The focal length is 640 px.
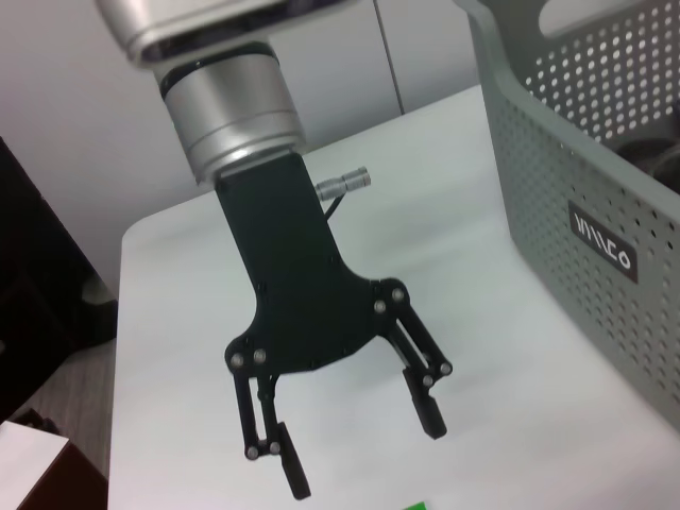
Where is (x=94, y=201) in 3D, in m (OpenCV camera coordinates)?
(-0.267, -0.060, 0.684)

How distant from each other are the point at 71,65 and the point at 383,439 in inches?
17.86

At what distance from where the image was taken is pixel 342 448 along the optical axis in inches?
15.26

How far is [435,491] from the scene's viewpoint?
350mm

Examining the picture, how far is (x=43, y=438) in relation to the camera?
0.753 m

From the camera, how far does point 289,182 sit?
28.2 cm

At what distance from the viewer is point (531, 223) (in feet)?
1.338

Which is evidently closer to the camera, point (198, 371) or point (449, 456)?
point (449, 456)

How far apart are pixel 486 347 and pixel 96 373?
1.486m

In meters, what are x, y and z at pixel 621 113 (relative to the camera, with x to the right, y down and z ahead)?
(0.206, -0.109, 0.489)

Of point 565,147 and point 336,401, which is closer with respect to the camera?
point 565,147

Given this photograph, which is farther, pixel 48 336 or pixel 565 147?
pixel 48 336

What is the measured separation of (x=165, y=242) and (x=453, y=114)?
1.031 feet

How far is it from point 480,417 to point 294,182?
7.35 inches

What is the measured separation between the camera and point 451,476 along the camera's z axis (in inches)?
13.93

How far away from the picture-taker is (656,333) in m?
0.304

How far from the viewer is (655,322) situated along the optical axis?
301 millimetres

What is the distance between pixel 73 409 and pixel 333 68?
127.8cm

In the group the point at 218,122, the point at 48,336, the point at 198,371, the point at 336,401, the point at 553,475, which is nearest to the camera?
the point at 218,122

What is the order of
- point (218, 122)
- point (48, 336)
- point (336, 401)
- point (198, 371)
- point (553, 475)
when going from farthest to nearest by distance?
point (48, 336), point (198, 371), point (336, 401), point (553, 475), point (218, 122)

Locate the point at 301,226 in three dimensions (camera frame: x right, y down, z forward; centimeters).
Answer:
(-2.0, -1.4, 28.4)

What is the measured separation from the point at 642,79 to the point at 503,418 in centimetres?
28.0

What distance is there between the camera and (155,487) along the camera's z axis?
406 millimetres
